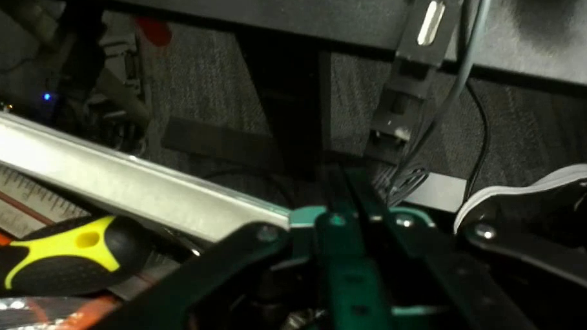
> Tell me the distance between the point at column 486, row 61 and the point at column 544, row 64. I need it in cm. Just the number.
2.7
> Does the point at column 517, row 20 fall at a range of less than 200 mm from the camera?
Nope
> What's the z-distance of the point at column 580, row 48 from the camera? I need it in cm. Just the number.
24.1
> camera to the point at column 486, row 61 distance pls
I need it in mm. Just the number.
247
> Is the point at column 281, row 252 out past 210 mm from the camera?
Nope
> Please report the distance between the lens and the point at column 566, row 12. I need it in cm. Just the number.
24.7
